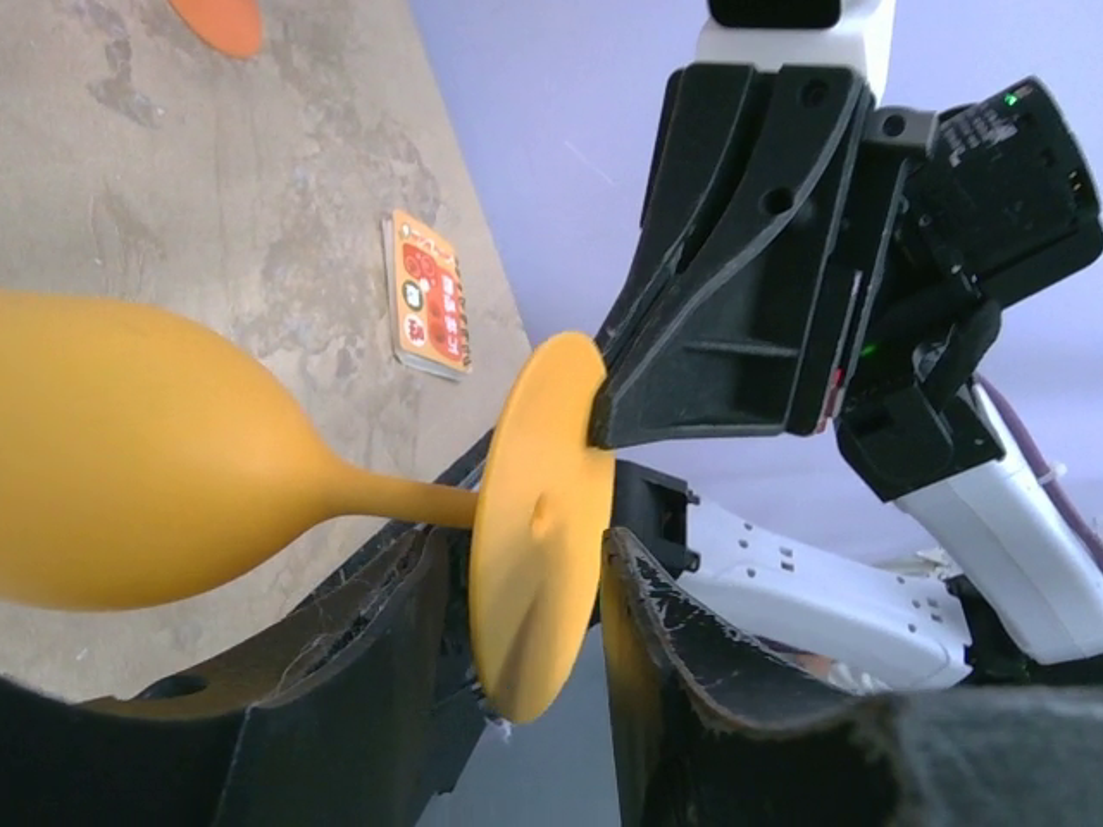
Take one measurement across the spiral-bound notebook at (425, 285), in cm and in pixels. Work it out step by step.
Physical size ≈ 11.7 cm
Opposite edges: (418, 218), (435, 373)
Size in pixels = √((435 - 418)² + (373 - 218)²) = 156 px
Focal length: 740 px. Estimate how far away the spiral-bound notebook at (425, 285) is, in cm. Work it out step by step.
Distance = focal length · physical size / size in pixels = 740 · 11.7 / 156 = 55.5 cm
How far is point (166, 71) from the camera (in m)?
0.36
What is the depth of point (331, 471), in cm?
15.6
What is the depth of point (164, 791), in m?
0.05
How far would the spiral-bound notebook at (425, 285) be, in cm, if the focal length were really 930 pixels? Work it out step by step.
Distance = focal length · physical size / size in pixels = 930 · 11.7 / 156 = 69.8 cm
